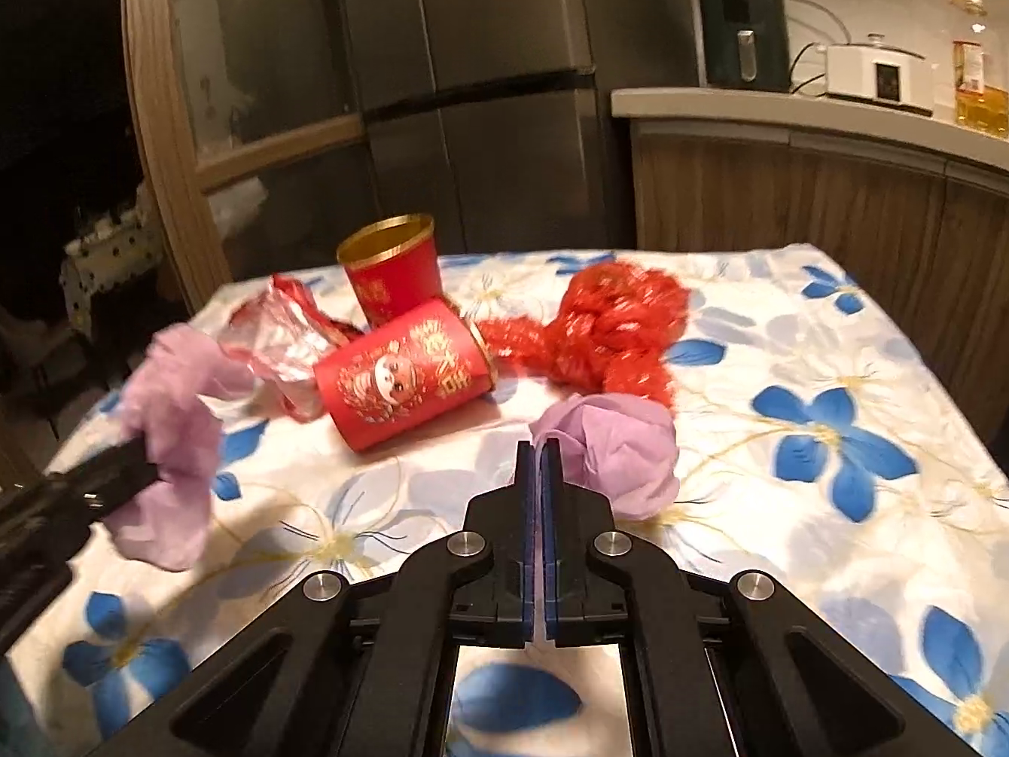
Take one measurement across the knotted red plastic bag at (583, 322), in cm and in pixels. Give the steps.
Physical size ≈ 6.6 cm
Opposite edges: (571, 384), (595, 265)
Size in pixels = √((595 - 571)² + (384 - 265)²) = 121 px
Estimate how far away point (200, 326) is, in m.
0.438
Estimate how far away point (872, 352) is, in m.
0.270
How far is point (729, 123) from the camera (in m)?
0.706
